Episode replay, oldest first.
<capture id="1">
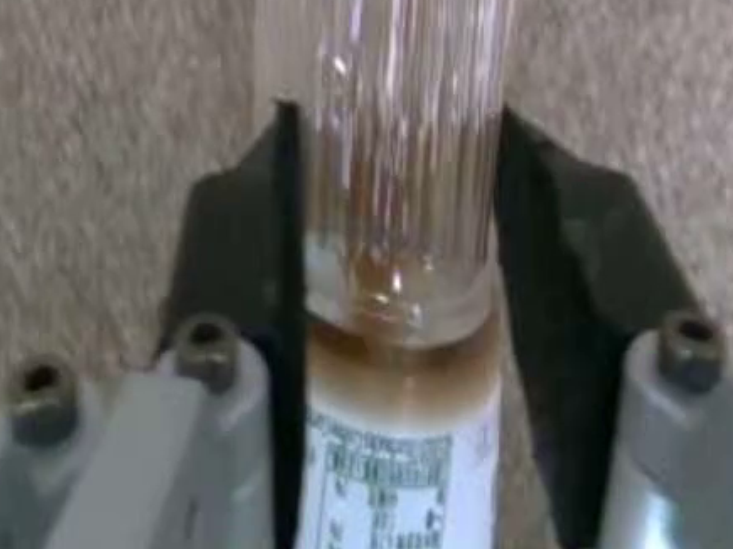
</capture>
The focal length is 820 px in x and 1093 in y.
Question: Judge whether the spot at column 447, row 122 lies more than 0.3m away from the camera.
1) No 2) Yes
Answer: 1

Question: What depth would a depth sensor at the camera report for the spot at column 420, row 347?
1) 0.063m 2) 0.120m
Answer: 2

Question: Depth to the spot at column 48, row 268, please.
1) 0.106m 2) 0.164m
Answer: 2

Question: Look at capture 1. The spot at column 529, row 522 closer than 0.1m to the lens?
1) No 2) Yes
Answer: 1

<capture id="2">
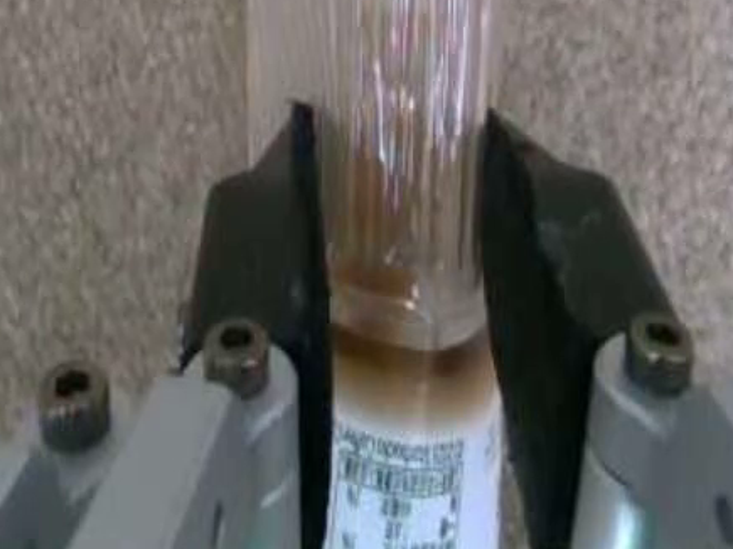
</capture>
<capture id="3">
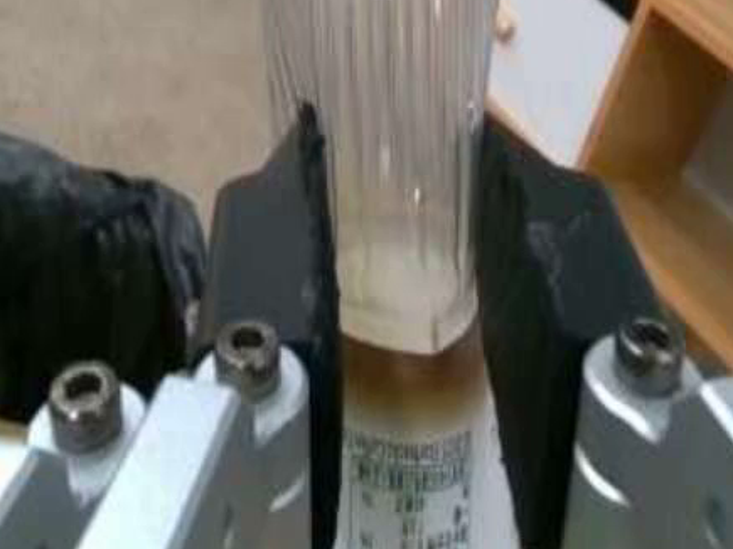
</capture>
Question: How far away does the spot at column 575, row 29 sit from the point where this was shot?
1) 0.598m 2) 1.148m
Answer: 2

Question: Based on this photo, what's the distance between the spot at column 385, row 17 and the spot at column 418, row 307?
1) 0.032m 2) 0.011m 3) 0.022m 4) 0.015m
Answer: 1

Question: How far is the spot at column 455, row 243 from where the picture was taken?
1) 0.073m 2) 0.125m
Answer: 2

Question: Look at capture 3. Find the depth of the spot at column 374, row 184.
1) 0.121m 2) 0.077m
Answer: 1

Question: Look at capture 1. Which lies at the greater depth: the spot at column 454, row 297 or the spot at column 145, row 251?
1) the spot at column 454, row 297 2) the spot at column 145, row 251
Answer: 2

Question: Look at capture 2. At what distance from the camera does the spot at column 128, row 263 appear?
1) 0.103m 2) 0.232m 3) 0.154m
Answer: 3

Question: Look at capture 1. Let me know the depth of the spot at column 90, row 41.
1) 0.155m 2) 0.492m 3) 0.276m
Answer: 1

